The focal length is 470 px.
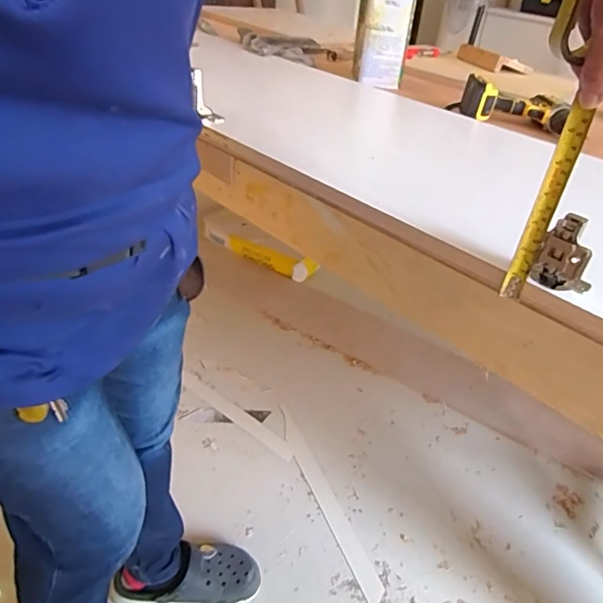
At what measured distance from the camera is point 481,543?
1.014m

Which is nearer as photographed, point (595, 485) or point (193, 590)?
point (193, 590)

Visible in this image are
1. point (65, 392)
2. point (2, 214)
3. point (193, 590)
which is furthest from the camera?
point (193, 590)

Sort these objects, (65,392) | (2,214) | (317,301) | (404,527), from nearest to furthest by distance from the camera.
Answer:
(2,214) < (65,392) < (404,527) < (317,301)

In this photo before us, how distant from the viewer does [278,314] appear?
1596 mm

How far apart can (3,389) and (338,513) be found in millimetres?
839

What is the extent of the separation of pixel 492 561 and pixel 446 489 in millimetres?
179

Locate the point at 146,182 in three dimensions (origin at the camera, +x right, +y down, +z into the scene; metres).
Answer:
(-0.097, -0.076, 0.308)

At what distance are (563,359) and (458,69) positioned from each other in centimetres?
113.4

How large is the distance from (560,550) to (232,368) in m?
0.937

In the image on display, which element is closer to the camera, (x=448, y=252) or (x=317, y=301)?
(x=448, y=252)

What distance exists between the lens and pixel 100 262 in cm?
34.8

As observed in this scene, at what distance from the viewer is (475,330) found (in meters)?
0.684

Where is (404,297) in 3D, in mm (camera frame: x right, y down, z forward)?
(173, -7, 772)

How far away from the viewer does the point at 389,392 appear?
4.399 ft

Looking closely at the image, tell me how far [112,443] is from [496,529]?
90.3 centimetres

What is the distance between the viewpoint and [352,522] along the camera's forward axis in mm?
1043

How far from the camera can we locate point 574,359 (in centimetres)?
58.7

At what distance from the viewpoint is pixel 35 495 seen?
473 mm

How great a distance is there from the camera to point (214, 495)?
107.3cm

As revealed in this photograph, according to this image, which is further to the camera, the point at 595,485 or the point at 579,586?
the point at 595,485

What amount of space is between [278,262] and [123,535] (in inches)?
50.52

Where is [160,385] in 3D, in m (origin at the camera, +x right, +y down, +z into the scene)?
(-0.186, 0.113, 0.652)
